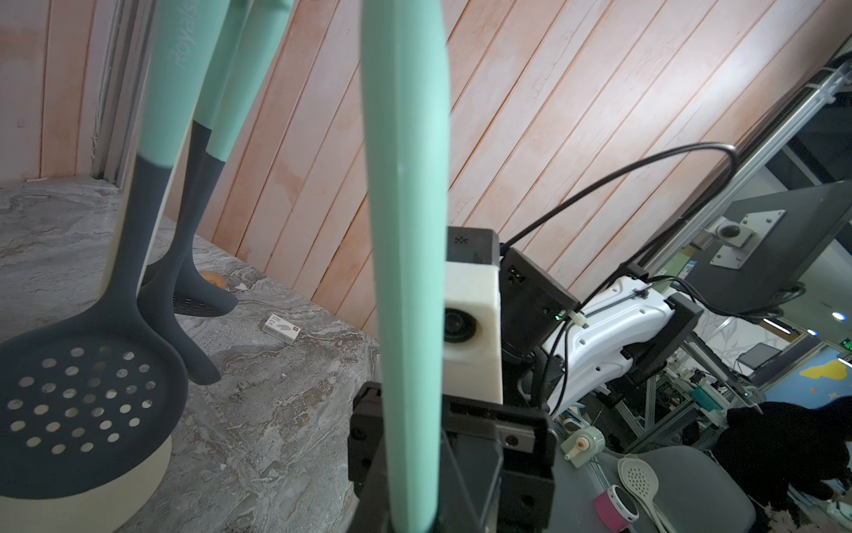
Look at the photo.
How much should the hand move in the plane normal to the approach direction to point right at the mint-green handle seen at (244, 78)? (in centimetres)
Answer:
left: 10, then up: 10
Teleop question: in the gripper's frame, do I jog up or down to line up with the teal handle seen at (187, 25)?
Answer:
up
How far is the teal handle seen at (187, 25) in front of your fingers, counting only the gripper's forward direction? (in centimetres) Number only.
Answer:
9
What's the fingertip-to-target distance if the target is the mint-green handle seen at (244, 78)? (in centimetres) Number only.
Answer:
19
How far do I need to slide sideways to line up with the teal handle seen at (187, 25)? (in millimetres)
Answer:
left: 95
